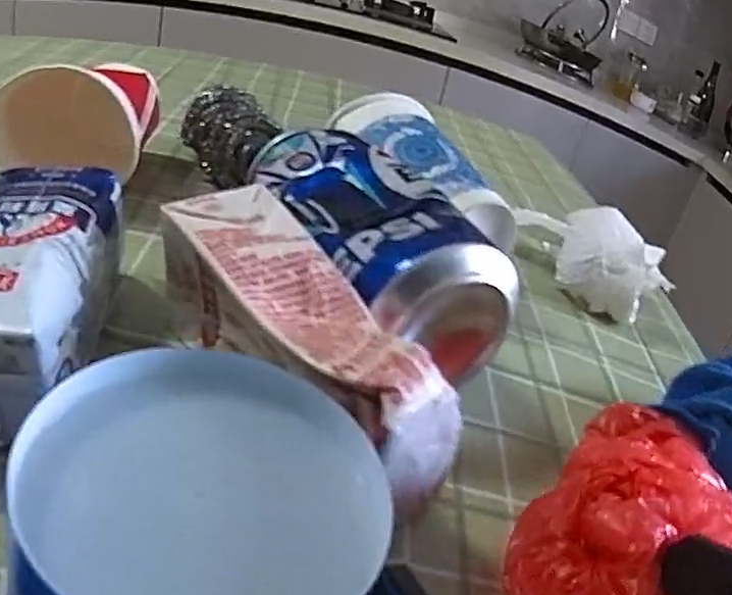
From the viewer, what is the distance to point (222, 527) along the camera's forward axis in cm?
9.3

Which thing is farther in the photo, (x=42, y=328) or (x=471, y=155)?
(x=471, y=155)

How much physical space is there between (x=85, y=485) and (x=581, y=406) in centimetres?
21.2

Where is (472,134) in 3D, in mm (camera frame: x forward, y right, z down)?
(562, 104, -150)

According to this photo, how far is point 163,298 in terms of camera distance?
0.728 ft

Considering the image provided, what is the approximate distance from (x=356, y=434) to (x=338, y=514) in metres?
0.019

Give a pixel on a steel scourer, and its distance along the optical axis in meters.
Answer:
(221,133), 0.301 meters

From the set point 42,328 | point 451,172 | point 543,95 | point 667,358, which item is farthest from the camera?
point 543,95

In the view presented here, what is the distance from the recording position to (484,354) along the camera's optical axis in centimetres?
20.6

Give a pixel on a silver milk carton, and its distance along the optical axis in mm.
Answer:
(12, 284), 137 mm

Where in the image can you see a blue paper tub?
(190, 561)

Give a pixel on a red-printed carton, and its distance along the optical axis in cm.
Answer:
(268,284), 16.3 cm

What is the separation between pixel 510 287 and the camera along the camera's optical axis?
0.647 feet

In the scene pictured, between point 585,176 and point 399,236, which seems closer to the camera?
point 399,236

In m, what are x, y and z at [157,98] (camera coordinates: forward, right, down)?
(0.310, -0.104, -0.109)

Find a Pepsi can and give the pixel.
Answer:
(404, 242)

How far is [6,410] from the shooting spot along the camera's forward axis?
0.135 meters

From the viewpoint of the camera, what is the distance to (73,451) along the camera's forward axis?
9.5 centimetres

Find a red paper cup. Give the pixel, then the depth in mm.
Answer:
(74,122), 248 mm

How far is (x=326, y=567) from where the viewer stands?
0.092m

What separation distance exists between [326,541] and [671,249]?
2.065 meters

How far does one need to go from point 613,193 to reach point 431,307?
1.835m

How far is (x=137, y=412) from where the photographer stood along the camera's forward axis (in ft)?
0.352
